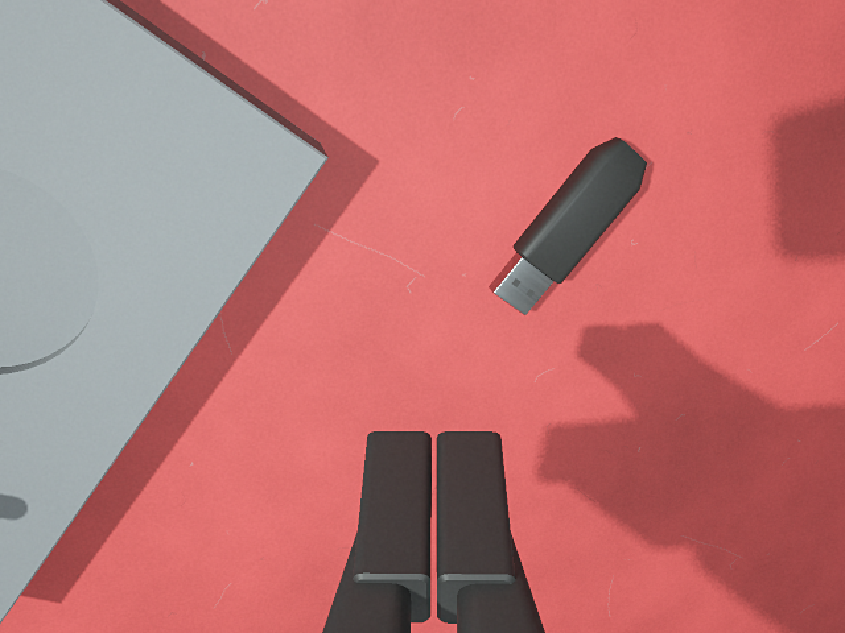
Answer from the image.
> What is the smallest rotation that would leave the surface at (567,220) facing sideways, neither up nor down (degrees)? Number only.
89
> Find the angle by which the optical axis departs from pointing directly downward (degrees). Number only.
27
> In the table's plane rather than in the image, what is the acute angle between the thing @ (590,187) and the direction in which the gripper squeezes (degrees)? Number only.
51
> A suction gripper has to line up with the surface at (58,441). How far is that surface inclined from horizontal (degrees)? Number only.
0
